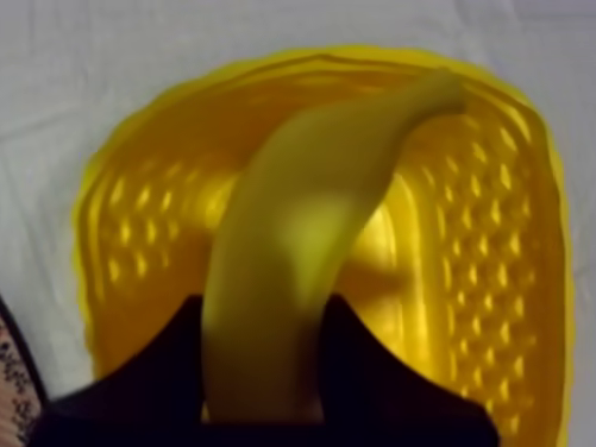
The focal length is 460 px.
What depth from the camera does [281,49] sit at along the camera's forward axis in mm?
262

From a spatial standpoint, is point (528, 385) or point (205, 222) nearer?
point (528, 385)

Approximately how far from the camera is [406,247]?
0.856ft

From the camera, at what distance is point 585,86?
0.902ft

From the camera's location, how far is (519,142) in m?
0.172

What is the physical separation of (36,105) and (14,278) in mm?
111

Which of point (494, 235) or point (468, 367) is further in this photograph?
point (468, 367)

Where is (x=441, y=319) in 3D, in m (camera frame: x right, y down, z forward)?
(0.084, 0.056, 0.258)

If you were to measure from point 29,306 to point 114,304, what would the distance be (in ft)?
0.421

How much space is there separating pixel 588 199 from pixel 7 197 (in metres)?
0.383

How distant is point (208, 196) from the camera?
0.249 m

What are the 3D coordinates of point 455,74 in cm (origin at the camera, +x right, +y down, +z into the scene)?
(5.8, -5.5, 15.8)

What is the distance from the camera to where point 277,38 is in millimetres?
262

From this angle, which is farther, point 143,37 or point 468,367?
point 143,37

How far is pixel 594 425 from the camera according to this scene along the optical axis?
0.270m

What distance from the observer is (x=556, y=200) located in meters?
0.159

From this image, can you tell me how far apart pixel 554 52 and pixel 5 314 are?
40.6 centimetres

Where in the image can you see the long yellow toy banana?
[317,202]
